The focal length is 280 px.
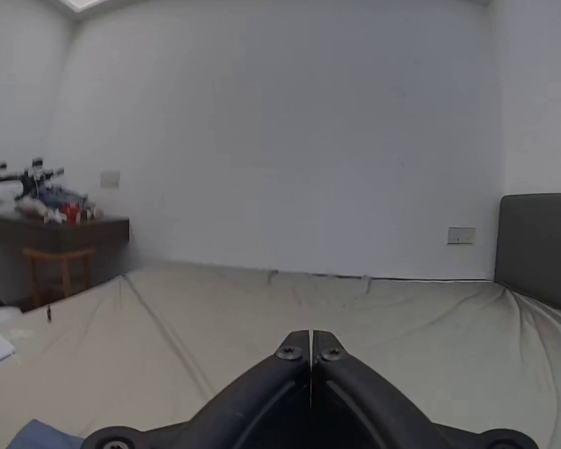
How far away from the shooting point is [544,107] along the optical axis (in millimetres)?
888

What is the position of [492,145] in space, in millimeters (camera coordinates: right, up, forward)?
(1233, 458, 1297)

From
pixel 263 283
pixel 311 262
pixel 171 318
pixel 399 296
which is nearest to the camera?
pixel 171 318

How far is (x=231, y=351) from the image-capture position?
2.323ft

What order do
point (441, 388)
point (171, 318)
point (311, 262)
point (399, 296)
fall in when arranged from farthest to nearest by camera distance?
point (311, 262), point (399, 296), point (171, 318), point (441, 388)

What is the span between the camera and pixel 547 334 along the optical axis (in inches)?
24.09

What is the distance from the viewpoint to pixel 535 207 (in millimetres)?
972

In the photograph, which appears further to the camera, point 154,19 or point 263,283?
point 154,19

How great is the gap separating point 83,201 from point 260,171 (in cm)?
113.3

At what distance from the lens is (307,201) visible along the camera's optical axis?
1498 mm

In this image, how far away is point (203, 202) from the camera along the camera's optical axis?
1585 millimetres

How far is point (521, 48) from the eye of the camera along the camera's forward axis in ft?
3.168

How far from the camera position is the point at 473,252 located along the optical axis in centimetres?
137.0

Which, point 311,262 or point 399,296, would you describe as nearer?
point 399,296

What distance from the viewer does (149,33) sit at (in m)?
1.562

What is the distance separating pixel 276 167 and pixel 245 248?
1.552 ft

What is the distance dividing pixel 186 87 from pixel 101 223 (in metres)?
0.948

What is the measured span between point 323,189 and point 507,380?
1.207 m

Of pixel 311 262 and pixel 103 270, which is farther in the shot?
pixel 103 270

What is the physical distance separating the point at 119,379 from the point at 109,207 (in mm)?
1482

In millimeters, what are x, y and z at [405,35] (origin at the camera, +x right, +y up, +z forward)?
(721, 1135, 1323)

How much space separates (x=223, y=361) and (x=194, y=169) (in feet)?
3.899

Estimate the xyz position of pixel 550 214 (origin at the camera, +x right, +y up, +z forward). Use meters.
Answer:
(1.183, 0.026, 0.863)
